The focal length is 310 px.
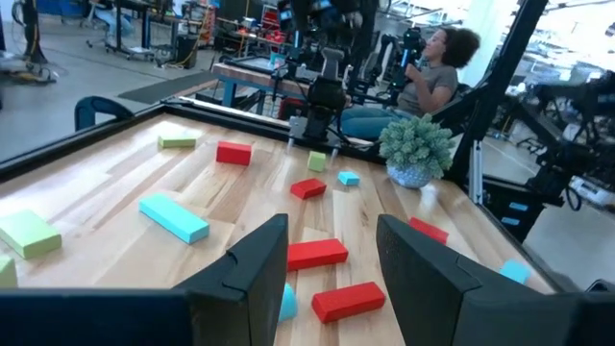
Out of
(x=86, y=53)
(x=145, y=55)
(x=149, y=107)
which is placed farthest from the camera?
(x=145, y=55)

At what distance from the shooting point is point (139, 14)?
16.755 feet

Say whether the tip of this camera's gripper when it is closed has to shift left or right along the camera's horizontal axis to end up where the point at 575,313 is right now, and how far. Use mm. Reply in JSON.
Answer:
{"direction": "right", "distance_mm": 23}

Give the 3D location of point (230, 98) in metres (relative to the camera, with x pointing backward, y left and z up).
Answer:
(-1.770, 0.452, 0.441)

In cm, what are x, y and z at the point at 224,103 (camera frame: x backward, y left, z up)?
(-178.9, 49.0, 41.8)

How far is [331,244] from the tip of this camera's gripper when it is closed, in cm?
28.1

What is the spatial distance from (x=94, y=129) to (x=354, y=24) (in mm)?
485

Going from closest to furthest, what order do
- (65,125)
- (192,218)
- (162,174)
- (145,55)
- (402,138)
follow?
(192,218) → (162,174) → (402,138) → (65,125) → (145,55)

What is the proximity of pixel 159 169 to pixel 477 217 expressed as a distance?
576 mm

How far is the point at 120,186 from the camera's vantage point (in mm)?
414

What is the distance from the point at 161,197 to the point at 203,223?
0.074 m

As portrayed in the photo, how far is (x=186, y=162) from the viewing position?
52.2 centimetres

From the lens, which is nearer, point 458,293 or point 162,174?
point 458,293

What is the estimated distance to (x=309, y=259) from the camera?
0.352m

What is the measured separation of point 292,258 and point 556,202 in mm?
768

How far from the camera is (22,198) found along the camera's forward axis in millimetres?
347

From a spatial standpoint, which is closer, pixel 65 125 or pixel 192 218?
pixel 192 218

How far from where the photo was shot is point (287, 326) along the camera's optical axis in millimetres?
276

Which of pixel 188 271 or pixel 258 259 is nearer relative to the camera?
pixel 258 259

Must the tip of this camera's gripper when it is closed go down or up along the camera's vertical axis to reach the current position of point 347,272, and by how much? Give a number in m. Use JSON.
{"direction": "down", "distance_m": 0.094}

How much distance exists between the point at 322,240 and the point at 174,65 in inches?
229.24

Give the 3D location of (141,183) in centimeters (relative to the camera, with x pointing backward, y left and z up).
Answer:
(-43.3, 23.5, -1.0)

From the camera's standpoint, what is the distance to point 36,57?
356.5 centimetres

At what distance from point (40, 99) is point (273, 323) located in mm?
3935

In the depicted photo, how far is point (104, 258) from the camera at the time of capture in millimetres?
297

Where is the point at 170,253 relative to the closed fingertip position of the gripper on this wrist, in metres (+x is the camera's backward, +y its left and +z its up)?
(-0.215, 0.156, -0.062)

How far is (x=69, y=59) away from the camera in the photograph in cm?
433.3
